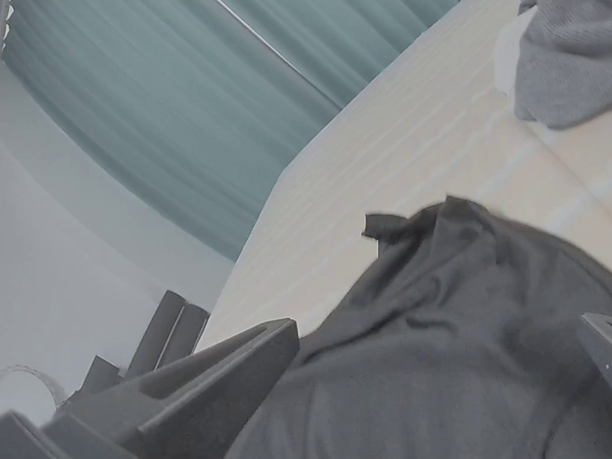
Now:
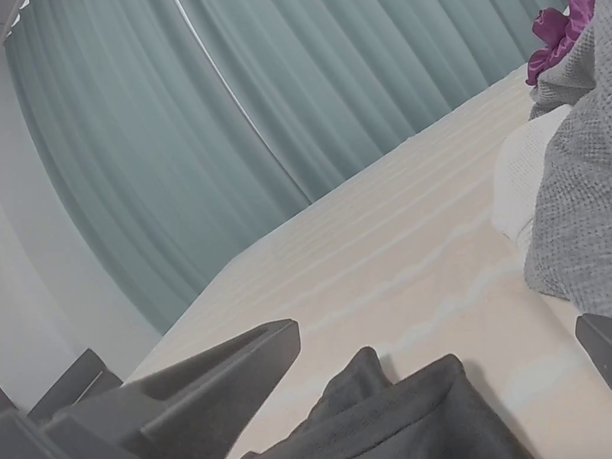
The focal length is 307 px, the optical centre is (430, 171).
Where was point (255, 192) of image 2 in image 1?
[288, 109]
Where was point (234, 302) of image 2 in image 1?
[308, 193]
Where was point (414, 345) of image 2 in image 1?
[454, 166]
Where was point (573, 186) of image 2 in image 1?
[532, 59]
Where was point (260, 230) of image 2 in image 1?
[299, 142]
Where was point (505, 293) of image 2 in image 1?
[505, 123]
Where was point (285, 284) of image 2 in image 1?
[352, 164]
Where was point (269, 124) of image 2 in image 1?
[287, 45]
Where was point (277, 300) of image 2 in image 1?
[350, 176]
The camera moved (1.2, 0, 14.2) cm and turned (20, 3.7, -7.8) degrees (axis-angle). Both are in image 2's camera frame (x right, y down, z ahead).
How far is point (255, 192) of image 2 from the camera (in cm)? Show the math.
Same point in image 1: (288, 109)
Lens distortion: too large to triangulate
Estimated depth ≈ 139.5 cm
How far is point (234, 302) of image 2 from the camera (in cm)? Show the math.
Same point in image 1: (308, 193)
Lens distortion: too large to triangulate
Estimated depth ≈ 49.4 cm
